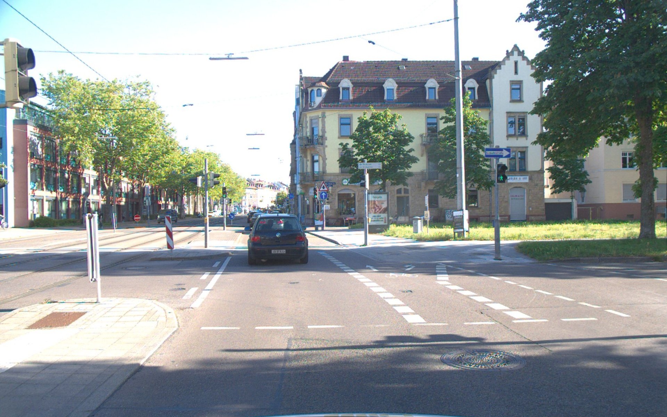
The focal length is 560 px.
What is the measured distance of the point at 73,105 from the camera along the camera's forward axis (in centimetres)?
6174

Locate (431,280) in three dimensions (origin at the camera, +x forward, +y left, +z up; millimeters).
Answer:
(11928, -1961, -1524)

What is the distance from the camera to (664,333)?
6735 mm

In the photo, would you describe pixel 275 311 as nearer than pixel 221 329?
No

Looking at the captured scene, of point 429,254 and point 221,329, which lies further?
point 429,254

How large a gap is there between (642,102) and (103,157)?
6220 cm

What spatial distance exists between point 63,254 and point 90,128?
43.9 meters

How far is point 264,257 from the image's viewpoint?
49.1 feet

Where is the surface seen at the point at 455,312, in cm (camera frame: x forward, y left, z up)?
(828, -172, -151)

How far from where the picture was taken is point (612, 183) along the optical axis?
58554mm

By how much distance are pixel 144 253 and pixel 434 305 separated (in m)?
15.4

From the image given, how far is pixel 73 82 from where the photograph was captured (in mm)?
61409

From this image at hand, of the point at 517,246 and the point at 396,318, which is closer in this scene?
the point at 396,318

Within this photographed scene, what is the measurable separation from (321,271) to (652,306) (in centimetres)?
772

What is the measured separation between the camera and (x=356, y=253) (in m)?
20.2

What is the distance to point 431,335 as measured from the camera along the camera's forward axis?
6852 mm

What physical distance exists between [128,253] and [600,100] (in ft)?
58.1

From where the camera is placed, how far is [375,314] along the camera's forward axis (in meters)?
8.22

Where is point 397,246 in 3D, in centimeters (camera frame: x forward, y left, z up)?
(2239, -235, -158)

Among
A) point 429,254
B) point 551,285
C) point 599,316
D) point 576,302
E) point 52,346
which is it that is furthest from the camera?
point 429,254

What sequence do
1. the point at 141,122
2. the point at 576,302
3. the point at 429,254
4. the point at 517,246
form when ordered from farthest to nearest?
the point at 141,122, the point at 517,246, the point at 429,254, the point at 576,302

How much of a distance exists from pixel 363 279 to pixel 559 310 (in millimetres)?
4841

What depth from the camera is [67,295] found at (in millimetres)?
10361
